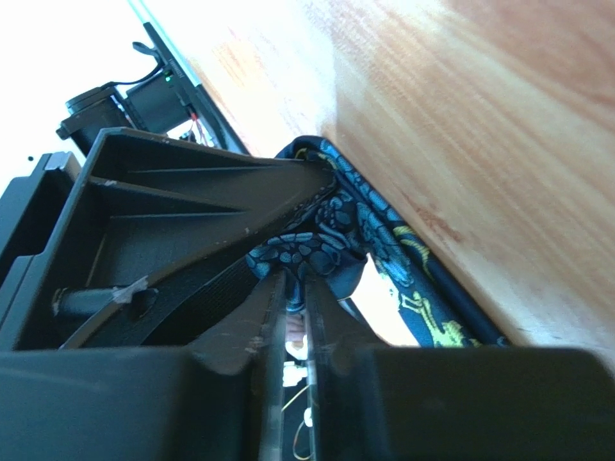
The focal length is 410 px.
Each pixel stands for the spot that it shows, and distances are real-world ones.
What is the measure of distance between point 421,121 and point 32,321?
3.88 inches

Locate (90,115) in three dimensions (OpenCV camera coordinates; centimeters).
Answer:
(-23.0, -12.2, 42.9)

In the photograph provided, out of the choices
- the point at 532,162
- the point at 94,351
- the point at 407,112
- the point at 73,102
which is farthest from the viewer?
the point at 73,102

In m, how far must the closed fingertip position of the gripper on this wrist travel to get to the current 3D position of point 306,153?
0.046

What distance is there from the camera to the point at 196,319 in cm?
15.0

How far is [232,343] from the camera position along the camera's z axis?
0.080 metres

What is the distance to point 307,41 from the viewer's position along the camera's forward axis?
0.115 metres

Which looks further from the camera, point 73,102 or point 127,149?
point 73,102

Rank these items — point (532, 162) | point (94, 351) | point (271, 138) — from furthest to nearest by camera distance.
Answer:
point (271, 138), point (532, 162), point (94, 351)

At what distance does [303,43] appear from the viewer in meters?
0.118

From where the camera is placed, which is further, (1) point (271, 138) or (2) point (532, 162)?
(1) point (271, 138)

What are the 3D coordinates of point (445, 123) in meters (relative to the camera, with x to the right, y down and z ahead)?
(0.026, -0.020, 0.079)

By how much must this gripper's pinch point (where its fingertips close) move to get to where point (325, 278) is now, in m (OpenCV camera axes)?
(0.010, 0.000, -0.007)

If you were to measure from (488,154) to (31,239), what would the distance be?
123mm

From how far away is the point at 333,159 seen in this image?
145 mm

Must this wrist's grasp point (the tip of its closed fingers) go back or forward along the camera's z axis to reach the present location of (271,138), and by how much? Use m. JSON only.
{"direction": "forward", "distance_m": 0.087}

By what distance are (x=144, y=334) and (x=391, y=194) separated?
3.16 inches

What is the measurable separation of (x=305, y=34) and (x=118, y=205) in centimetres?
7.7

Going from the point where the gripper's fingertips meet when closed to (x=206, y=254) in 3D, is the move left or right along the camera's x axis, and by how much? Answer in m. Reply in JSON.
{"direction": "left", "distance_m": 0.025}

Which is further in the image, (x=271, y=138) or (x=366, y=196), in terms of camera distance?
(x=271, y=138)

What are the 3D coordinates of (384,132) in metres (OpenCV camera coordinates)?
(0.019, -0.025, 0.104)

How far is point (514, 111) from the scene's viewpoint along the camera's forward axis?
0.062 m

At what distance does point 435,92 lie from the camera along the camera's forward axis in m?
0.076

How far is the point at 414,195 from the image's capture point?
109mm

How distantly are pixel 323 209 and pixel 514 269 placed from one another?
7.1 cm

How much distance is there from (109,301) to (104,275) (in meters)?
0.020

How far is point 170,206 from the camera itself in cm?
13.0
